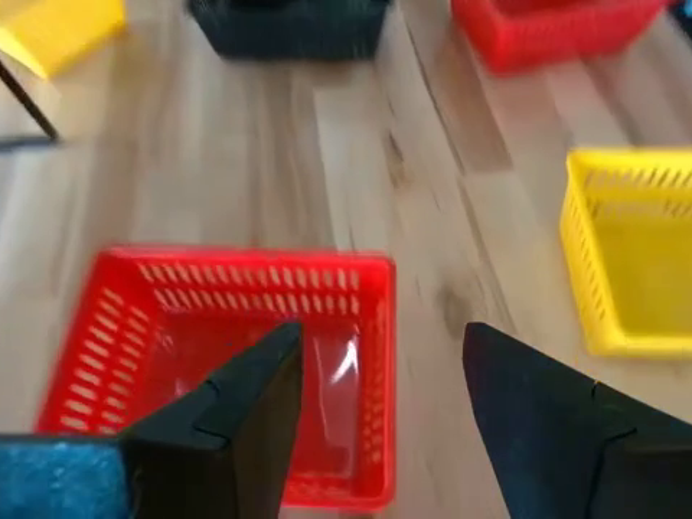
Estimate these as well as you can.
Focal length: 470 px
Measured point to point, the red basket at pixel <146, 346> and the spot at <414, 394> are 15.4 centimeters apart.
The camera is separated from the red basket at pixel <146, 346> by 26.6 centimeters.
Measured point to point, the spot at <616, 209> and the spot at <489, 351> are 24.7 centimeters apart.
